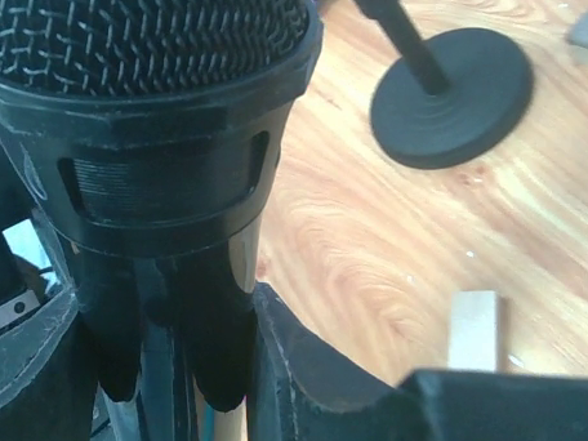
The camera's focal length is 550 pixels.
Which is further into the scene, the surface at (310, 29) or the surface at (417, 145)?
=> the surface at (417, 145)
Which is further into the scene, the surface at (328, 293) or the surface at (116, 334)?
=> the surface at (328, 293)
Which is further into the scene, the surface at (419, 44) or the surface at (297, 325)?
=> the surface at (419, 44)
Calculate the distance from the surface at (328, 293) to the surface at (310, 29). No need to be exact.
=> 341mm
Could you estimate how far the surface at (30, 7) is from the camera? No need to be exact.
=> 63mm
